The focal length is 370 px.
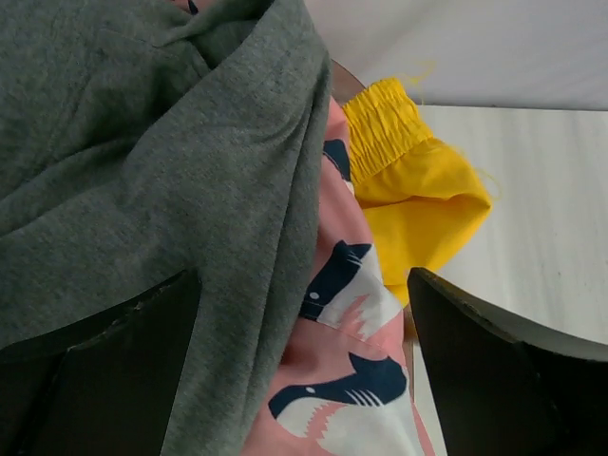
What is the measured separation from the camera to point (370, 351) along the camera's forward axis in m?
0.16

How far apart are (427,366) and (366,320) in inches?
1.59

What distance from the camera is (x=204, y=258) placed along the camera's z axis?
0.14 meters

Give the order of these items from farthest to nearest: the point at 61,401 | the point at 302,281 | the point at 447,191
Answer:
the point at 447,191, the point at 302,281, the point at 61,401

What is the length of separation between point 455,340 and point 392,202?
12.9 centimetres

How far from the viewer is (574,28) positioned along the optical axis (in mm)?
293

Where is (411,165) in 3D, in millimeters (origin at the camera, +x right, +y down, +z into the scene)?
(60, -34, 207)

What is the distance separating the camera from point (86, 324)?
0.291 ft

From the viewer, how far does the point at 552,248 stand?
442 millimetres

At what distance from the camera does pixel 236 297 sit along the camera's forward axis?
13.9 cm

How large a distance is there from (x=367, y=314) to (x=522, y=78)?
13.62 inches

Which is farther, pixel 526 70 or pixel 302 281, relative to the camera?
pixel 526 70

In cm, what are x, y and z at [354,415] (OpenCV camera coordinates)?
(2.1, 8.1, 15.5)

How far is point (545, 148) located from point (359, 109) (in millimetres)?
372

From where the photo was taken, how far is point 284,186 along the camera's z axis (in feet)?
0.49

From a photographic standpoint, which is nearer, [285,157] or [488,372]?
[488,372]

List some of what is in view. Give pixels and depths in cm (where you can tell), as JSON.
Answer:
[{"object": "yellow shorts", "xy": [417, 180], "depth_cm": 20.6}, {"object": "pink shorts", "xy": [351, 379], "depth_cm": 15.7}, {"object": "grey shorts", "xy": [142, 162]}]

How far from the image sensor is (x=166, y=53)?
0.552 ft
